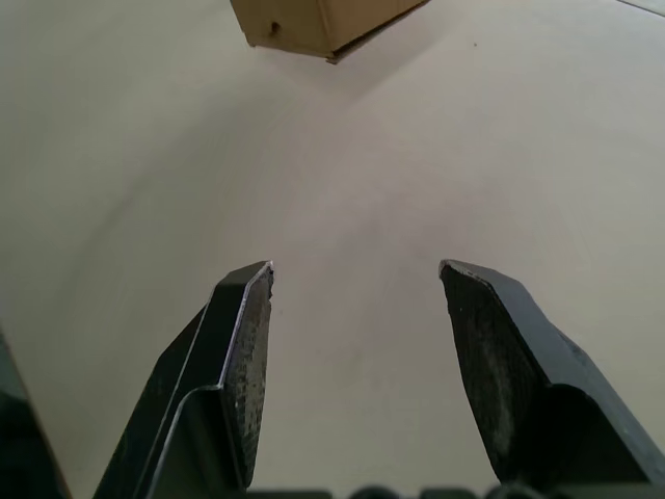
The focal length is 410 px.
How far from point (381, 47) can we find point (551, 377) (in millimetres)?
248

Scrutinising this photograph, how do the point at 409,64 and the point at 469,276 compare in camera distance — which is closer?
the point at 469,276

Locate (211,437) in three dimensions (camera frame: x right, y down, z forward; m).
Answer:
(-0.019, 0.029, 0.062)

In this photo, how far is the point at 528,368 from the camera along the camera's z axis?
0.061m

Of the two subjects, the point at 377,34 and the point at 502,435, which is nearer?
the point at 502,435

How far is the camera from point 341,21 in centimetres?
25.3

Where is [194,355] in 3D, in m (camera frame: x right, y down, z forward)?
(-0.022, 0.017, 0.065)

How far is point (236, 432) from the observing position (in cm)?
6.3

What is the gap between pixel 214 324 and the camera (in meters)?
0.069

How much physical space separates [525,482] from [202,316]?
0.061 m

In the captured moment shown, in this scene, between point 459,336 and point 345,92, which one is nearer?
point 459,336

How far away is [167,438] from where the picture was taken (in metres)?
0.053

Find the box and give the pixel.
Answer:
[312,21]

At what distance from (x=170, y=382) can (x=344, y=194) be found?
0.497 feet

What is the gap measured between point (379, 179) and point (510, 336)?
146 mm

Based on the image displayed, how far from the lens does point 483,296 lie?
0.257 feet

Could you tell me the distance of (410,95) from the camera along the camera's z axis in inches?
9.19

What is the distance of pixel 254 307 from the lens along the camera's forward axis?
7.8cm
